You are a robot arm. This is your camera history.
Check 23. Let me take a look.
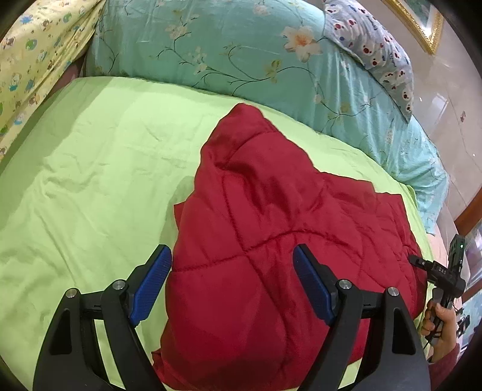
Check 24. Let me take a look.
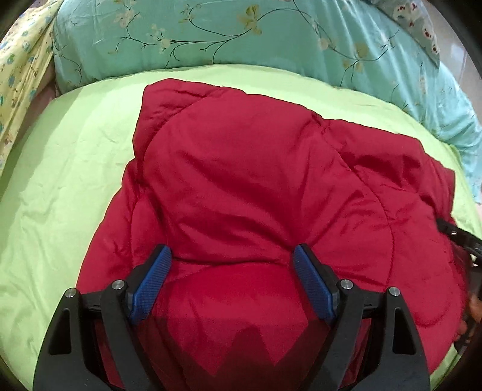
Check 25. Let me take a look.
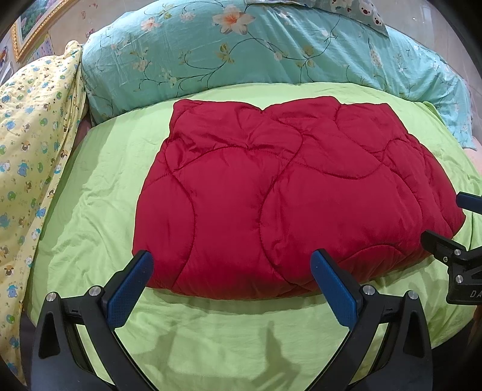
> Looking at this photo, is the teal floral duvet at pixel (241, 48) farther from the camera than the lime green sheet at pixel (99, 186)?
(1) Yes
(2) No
1
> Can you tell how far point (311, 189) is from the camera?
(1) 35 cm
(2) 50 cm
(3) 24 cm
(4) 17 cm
4
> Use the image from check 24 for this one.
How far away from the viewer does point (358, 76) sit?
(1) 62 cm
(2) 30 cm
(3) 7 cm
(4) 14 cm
2
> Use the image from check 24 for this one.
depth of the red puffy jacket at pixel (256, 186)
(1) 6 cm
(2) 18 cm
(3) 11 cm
3
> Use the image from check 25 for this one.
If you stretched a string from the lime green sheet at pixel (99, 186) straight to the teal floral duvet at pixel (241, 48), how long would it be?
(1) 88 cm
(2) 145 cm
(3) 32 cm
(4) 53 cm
4
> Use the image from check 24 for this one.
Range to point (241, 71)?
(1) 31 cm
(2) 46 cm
1
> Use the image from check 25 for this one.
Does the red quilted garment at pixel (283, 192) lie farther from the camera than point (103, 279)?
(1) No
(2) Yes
1
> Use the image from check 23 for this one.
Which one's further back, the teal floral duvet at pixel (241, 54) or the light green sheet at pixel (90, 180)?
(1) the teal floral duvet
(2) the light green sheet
1
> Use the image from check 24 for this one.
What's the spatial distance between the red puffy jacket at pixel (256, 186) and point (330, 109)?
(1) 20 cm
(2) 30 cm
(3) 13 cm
2
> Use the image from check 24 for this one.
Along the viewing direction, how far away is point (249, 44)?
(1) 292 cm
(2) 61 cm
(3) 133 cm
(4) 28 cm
4
